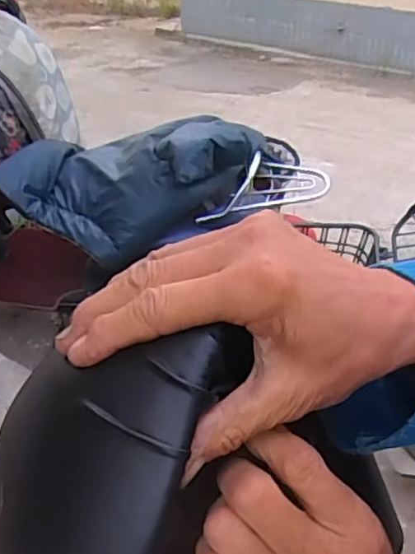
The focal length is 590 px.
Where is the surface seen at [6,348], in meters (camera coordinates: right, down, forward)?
(-0.804, 0.298, 2.403)

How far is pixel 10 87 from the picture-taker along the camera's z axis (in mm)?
1931

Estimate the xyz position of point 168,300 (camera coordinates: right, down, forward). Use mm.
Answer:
(-16, 11, 254)

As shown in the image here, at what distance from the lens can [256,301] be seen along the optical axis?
0.808ft

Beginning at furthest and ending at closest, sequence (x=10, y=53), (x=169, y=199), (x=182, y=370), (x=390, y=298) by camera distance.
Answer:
(x=10, y=53)
(x=169, y=199)
(x=390, y=298)
(x=182, y=370)

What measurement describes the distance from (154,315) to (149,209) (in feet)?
4.76

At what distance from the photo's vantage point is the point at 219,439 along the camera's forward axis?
0.25 metres

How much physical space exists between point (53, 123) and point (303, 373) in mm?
1960

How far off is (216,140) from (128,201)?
29.9 cm

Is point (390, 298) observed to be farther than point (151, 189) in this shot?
No

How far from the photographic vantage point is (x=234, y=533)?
249mm

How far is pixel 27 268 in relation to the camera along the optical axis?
237.5 cm

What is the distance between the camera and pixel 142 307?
0.843 feet

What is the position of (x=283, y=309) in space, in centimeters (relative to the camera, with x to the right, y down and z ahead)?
(3.2, 1.4, 24.6)

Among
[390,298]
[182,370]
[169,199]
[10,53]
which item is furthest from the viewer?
[10,53]

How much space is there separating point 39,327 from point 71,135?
0.80 meters

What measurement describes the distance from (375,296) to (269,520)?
0.11 metres

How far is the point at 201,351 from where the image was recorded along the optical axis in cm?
25.0

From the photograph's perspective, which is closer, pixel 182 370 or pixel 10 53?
pixel 182 370

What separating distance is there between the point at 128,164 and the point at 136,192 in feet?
0.36

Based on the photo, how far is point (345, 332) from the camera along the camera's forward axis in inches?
10.19

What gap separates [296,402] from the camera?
25.8cm
